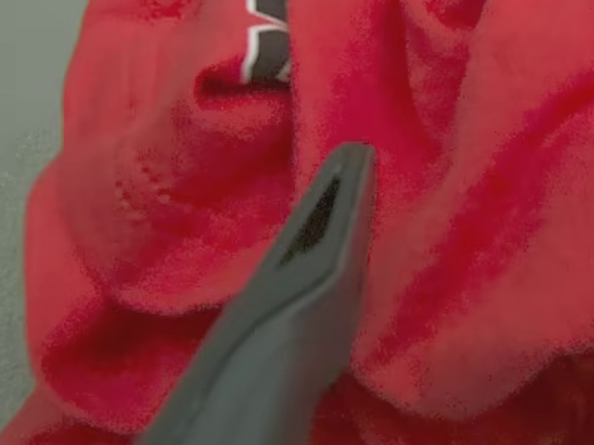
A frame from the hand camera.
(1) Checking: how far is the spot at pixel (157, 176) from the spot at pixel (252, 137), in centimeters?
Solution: 1.6 centimeters.
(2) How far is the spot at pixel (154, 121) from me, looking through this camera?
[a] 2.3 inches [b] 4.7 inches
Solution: b
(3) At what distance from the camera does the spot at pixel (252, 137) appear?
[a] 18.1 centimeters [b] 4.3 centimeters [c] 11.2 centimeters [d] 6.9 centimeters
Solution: c
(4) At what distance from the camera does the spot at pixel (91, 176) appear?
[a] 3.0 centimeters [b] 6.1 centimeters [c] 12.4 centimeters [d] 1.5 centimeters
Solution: c
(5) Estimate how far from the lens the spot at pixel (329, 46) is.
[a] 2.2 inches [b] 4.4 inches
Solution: b
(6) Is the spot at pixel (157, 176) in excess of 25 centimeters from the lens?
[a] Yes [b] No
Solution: b
